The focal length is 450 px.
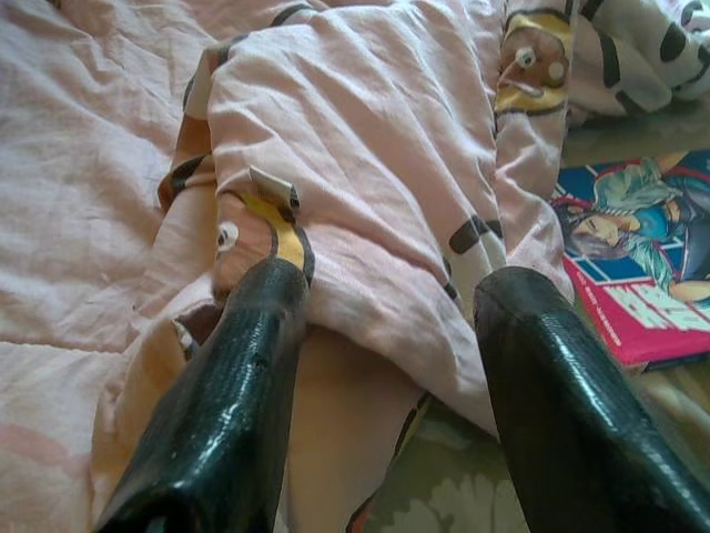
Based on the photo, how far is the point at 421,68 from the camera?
263 millimetres

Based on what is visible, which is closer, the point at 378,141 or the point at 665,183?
the point at 378,141

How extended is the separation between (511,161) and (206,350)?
23.1 centimetres

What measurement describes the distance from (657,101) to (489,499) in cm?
31.7

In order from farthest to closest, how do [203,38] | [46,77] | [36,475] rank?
[203,38]
[46,77]
[36,475]

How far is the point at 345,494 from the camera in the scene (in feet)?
0.60

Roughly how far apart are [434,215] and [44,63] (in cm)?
29.5

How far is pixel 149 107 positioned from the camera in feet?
1.01

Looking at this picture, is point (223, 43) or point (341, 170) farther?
point (223, 43)

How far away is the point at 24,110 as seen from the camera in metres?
0.28

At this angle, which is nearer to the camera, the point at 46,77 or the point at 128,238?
the point at 128,238

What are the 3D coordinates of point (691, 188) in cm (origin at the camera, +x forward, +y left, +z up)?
(32.6, -24.9, 5.6)

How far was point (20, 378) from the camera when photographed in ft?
0.63

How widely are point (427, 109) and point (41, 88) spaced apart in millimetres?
255

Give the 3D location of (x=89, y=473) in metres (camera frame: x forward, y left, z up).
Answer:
(0.173, 0.103, -0.081)

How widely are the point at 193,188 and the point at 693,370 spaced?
294mm

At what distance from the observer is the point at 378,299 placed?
0.17m

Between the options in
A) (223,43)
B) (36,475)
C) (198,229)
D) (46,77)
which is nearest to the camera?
(36,475)

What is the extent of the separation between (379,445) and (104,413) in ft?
0.36

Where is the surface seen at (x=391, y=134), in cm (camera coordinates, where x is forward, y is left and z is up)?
(22.4, -1.8, 6.5)

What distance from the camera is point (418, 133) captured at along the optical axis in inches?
9.08

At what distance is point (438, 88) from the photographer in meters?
0.26

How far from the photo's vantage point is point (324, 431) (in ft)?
0.61
